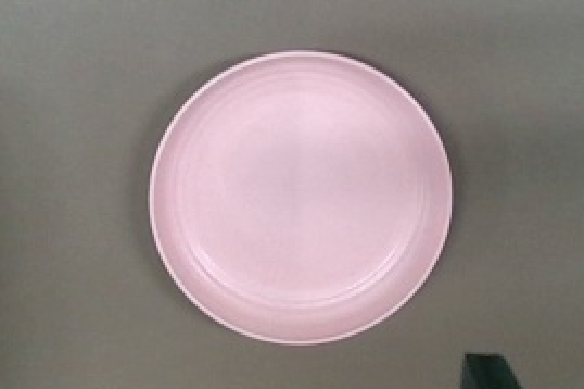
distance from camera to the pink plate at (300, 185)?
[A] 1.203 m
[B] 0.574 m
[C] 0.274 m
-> B
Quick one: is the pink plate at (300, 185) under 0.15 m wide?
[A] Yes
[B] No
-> B
